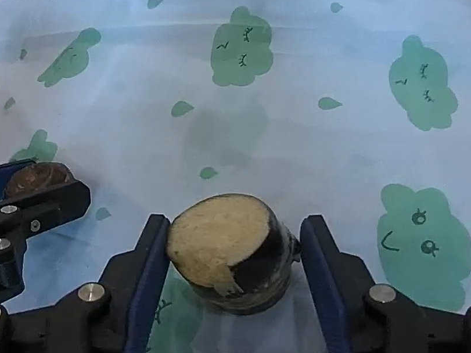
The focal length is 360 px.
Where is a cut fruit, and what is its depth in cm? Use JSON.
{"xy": [232, 258], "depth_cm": 9.8}
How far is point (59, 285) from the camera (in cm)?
13.8
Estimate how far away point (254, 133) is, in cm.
19.1
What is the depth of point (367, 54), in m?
0.216
